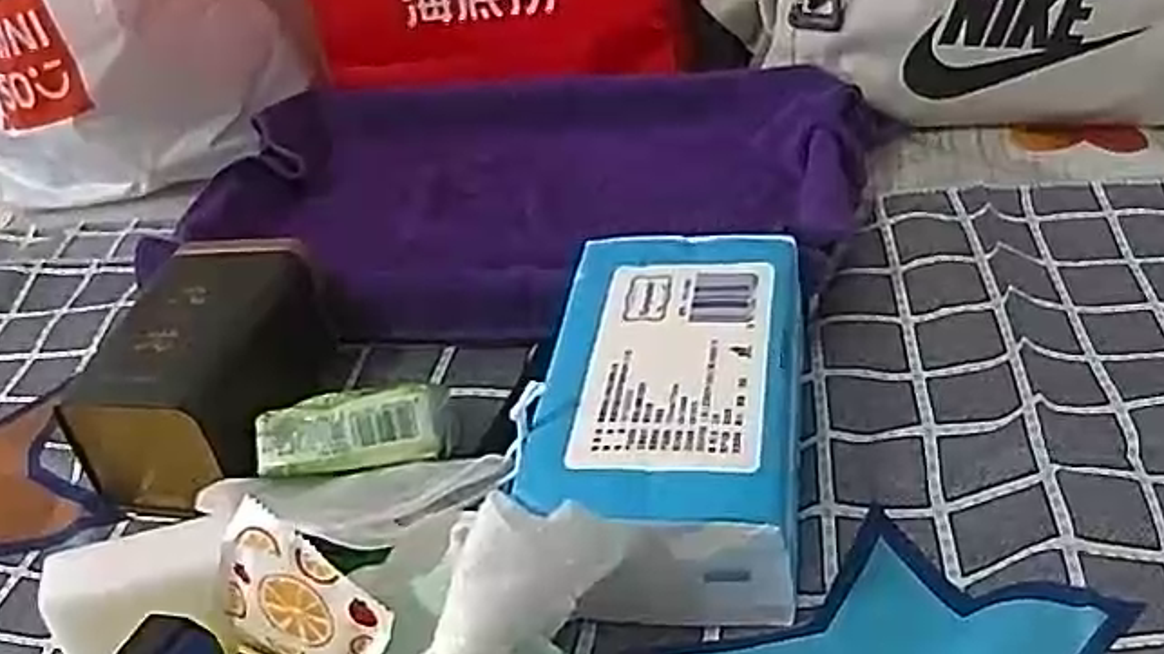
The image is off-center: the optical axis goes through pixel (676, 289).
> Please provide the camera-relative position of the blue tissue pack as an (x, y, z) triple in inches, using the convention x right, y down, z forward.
(-0.5, 1.6, 14.6)
